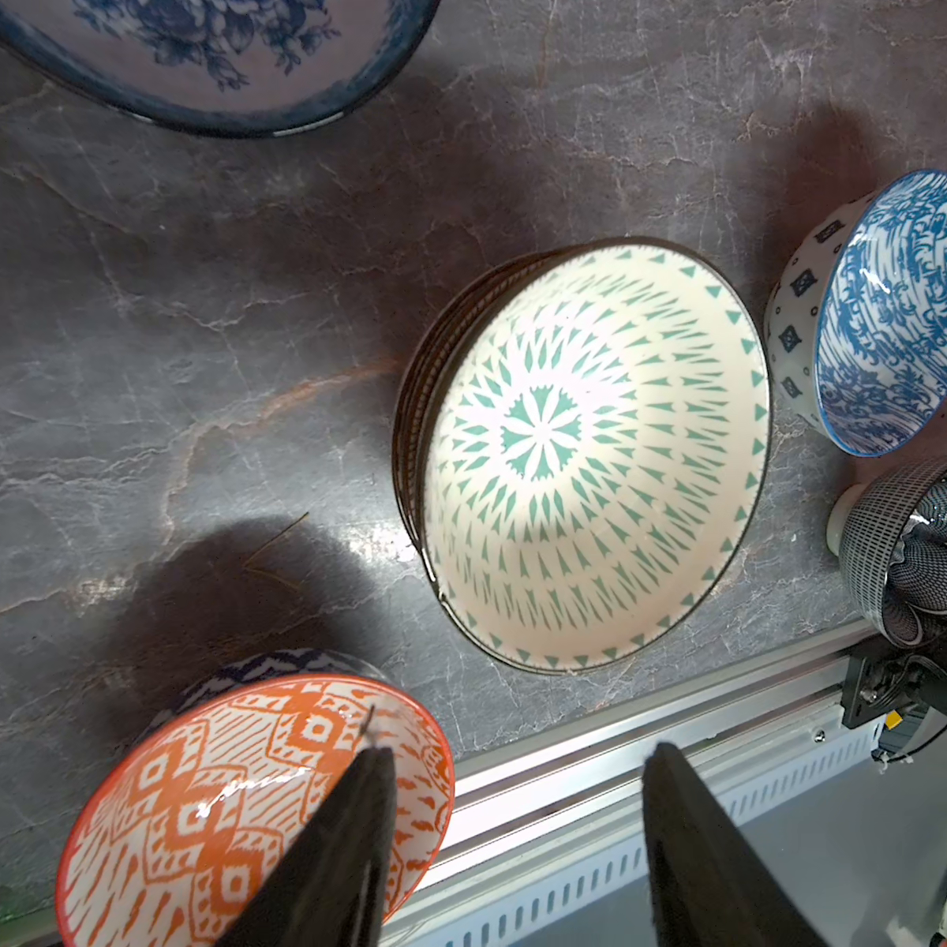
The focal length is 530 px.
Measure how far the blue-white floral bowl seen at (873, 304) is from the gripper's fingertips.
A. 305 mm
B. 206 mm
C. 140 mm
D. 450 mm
A. 305 mm
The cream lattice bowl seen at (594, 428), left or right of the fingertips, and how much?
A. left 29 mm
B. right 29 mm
B. right 29 mm
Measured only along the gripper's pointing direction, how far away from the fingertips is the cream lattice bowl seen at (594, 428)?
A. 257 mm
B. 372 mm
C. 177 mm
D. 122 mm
D. 122 mm
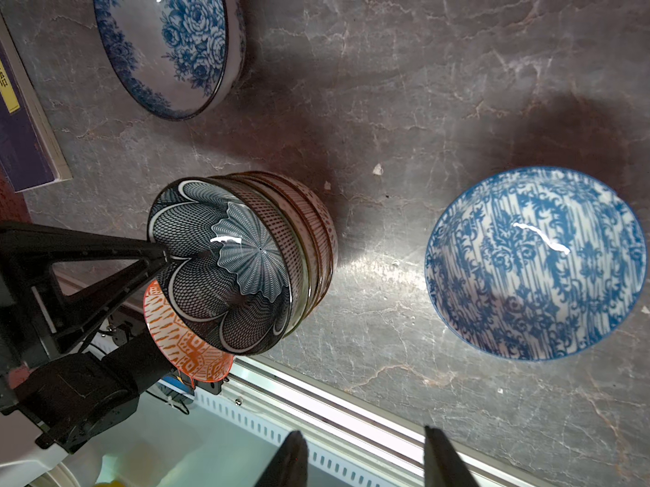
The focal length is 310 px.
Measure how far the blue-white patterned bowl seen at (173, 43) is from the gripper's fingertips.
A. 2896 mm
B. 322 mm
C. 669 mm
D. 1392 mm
B. 322 mm
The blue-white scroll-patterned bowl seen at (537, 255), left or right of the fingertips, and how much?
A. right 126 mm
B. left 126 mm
A. right 126 mm
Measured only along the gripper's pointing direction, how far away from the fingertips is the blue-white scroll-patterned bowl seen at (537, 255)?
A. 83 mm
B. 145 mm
B. 145 mm
